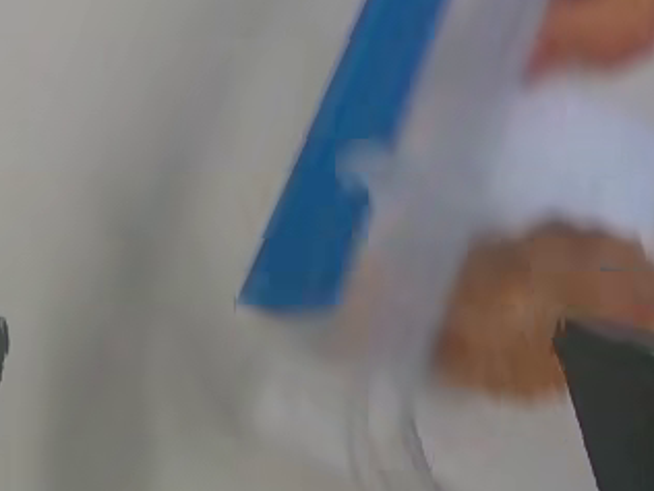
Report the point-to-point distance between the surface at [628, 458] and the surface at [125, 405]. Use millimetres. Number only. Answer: 82
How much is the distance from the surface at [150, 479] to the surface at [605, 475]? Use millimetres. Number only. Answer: 76
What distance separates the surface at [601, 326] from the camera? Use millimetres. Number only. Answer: 97
